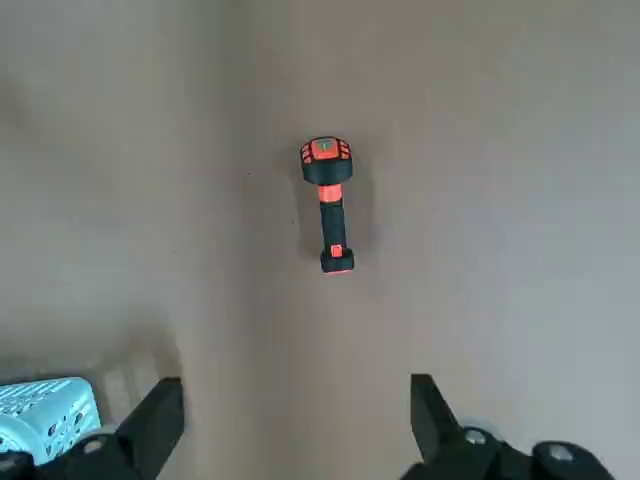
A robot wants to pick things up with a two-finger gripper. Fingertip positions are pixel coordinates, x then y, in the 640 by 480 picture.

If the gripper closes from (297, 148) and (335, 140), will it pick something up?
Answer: No

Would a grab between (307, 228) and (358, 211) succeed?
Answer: Yes

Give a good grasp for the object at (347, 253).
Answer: [[312, 207], [349, 201]]

